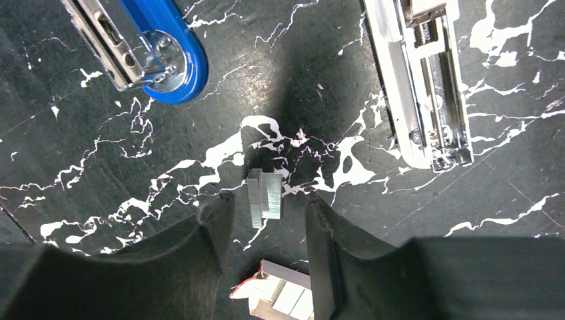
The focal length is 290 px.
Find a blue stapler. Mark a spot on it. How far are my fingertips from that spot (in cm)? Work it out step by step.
Where the fingertips would meet: at (267, 197), depth ~ 14.9 cm
Blue stapler: at (142, 41), depth ~ 11.9 cm
Ahead = object depth - fingertip depth = 11.9 - 14.9 = -3.0 cm
Right of the fingertips ~ -5.1 cm
Down from the fingertips ~ -6.8 cm
Total distance = sqrt(ahead**2 + right**2 + down**2) = sqrt((-3.0)**2 + (-5.1)**2 + (-6.8)**2) = 9.0 cm
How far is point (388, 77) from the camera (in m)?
0.124
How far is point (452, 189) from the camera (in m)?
0.149
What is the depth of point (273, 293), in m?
0.194
